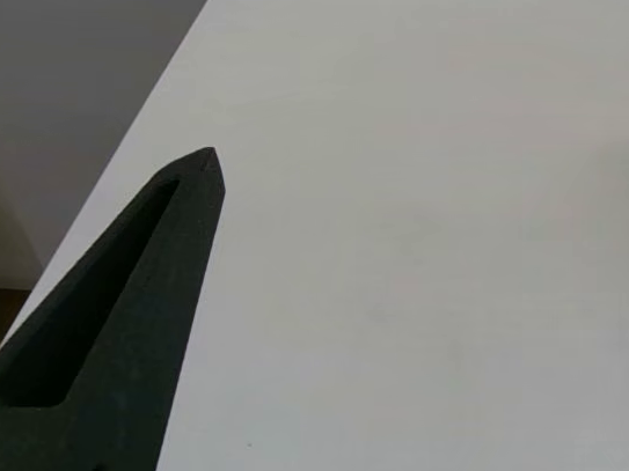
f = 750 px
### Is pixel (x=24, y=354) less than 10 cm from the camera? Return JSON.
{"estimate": true}

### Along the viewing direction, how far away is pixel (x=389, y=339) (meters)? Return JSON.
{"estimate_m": 0.343}

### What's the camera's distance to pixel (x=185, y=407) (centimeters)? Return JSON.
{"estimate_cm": 33.1}

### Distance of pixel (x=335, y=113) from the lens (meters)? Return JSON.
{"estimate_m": 0.468}

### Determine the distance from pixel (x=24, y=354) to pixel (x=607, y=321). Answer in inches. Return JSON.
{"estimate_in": 12.0}

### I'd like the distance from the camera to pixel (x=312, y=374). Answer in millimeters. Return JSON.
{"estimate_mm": 335}

